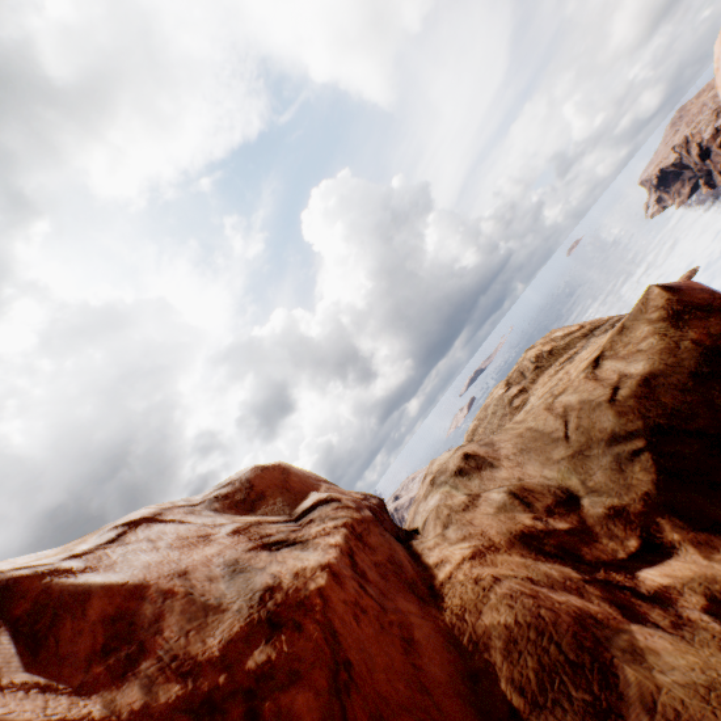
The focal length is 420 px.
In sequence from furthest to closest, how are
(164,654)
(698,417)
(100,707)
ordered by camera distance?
(698,417) → (164,654) → (100,707)

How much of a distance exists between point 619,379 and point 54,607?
8.10m

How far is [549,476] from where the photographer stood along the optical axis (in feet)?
24.1

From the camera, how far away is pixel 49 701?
8.85ft

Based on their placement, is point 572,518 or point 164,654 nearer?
point 164,654

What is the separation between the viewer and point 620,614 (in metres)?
4.20

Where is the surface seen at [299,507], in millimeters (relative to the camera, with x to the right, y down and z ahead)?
(-1047, 2565, 7213)

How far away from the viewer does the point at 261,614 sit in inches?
147

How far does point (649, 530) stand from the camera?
536 centimetres

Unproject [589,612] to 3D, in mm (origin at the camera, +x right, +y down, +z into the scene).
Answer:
(2272, 2510, 4085)

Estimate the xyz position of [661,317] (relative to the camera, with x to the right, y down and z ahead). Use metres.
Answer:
(5.22, -0.72, 7.23)

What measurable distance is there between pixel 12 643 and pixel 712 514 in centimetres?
735

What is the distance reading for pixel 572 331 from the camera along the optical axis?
1161 cm

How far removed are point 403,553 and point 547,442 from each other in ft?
12.9

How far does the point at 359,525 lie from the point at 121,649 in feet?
10.8

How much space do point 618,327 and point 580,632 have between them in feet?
20.2

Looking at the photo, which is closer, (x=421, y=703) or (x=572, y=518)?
(x=421, y=703)

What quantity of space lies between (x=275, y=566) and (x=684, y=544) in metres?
4.85

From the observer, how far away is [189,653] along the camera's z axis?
333cm

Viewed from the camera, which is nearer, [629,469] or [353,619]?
[353,619]

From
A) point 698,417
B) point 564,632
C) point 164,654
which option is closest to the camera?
point 164,654

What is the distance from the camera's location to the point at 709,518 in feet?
17.0

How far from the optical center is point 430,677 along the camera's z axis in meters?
3.75
